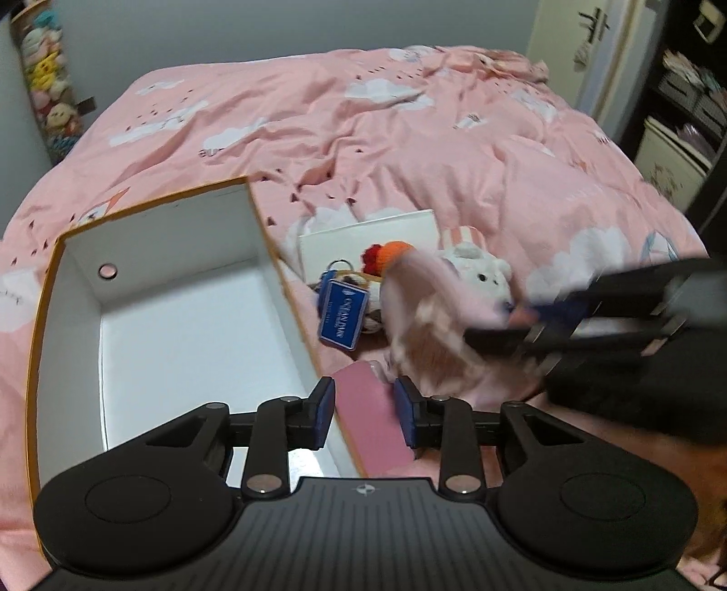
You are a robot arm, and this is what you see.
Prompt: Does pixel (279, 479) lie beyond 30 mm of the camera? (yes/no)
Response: yes

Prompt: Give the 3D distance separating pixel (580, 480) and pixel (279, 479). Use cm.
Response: about 6.3 cm

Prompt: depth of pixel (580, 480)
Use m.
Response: about 0.052 m

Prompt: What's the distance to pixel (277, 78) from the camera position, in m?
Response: about 0.518 m

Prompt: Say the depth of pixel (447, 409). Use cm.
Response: about 9.5 cm

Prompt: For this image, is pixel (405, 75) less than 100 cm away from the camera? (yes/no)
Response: yes

